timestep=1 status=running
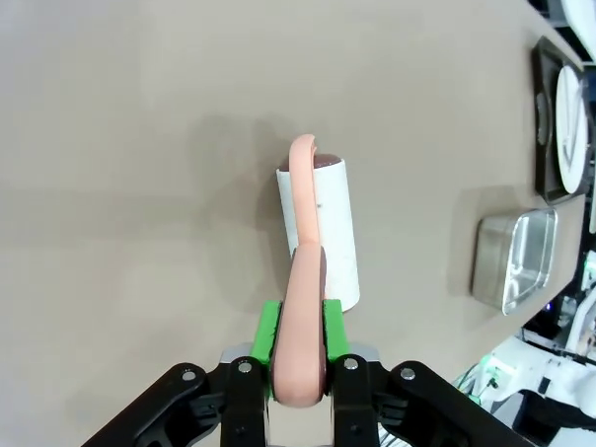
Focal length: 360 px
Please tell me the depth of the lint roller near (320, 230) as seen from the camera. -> 21 cm.
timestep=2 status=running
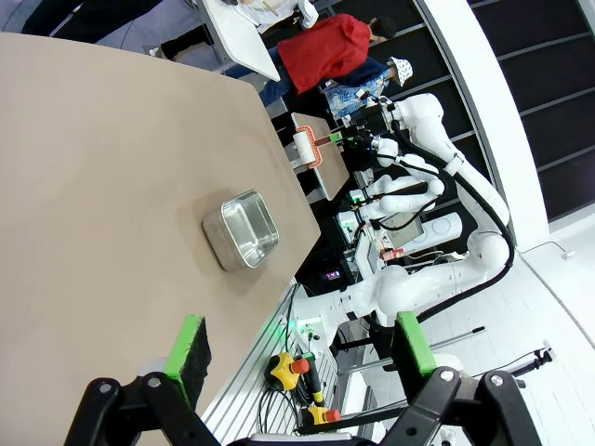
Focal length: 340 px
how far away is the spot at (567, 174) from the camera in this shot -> 379 cm.
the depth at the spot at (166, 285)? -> 45 cm.
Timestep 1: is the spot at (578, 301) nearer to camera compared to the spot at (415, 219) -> No.
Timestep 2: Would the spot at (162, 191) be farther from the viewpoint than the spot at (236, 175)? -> No.
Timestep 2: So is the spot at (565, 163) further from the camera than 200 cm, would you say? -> Yes.
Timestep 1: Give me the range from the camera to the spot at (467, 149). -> 37 cm.
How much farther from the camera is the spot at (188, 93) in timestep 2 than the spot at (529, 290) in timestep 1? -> 25 cm.
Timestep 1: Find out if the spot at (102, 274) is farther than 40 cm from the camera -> No.
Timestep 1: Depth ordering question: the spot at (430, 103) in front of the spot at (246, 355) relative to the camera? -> No.
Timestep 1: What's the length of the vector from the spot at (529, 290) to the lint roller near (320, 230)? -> 41 cm.
